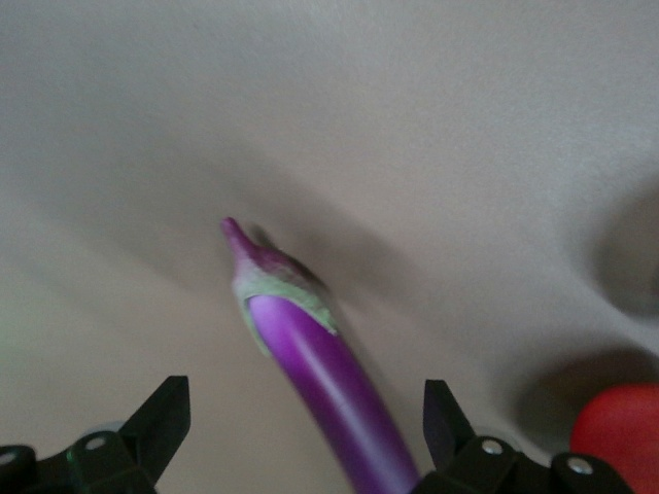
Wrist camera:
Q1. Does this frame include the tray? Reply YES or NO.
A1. NO.

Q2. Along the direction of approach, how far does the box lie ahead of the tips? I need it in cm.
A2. The camera can't see the box from here.

